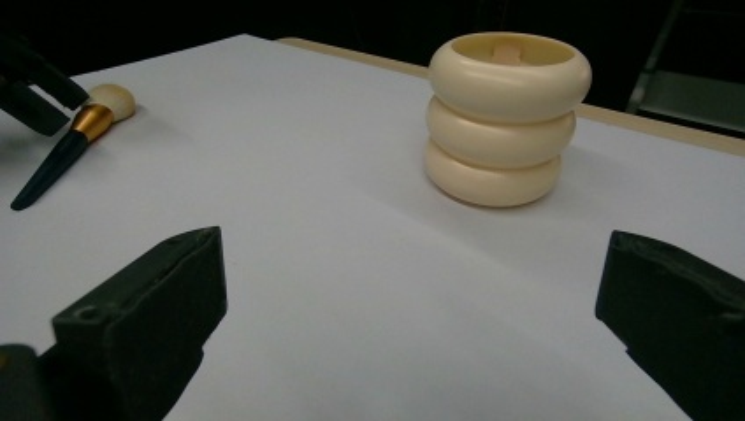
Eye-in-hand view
Would the horizontal pixel coordinate of the centre be larger than that of the cream holder seen at (510, 78)?
1: no
2: yes
=> 1: no
If this photo were printed on thin paper and viewed from the printed side, on which side would the cream holder seen at (510, 78) be: right or left?
1: right
2: left
=> 1: right
